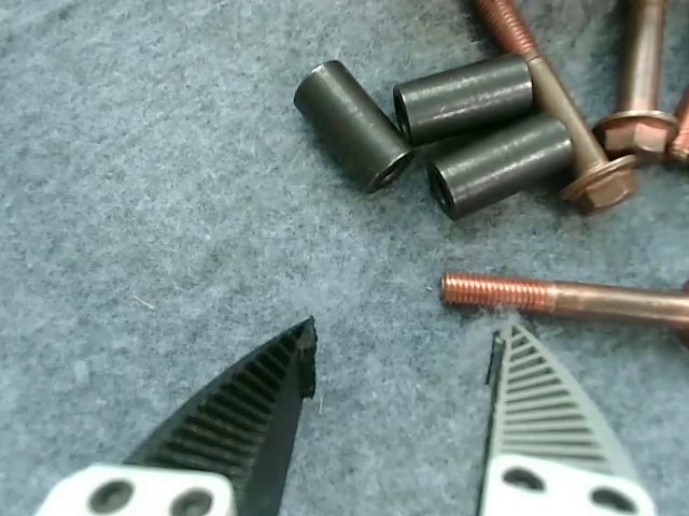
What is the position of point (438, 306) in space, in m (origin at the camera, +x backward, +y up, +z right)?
(-0.132, -0.013, 0.025)

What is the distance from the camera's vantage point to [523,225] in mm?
133

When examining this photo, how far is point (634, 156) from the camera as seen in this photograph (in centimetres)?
12.2

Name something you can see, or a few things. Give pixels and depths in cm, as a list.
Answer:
- bare bolt [560,297]: 12.1 cm

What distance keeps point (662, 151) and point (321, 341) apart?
9.9 cm

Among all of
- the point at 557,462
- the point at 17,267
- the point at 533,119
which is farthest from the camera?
the point at 17,267

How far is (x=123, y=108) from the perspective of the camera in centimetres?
14.6

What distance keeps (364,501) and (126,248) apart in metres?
0.10

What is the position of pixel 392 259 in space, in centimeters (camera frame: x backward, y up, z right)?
(-13.5, 0.0, 1.3)

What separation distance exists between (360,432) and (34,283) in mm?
104

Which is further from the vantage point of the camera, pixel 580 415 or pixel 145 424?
pixel 145 424

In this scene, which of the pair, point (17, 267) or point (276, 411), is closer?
point (276, 411)

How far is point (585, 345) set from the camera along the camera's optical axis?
129 millimetres

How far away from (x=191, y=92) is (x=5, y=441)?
114mm

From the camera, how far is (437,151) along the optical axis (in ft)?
0.45

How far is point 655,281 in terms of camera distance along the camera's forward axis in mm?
129

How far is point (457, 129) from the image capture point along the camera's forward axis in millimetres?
128

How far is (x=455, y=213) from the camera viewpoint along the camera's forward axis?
0.405 feet
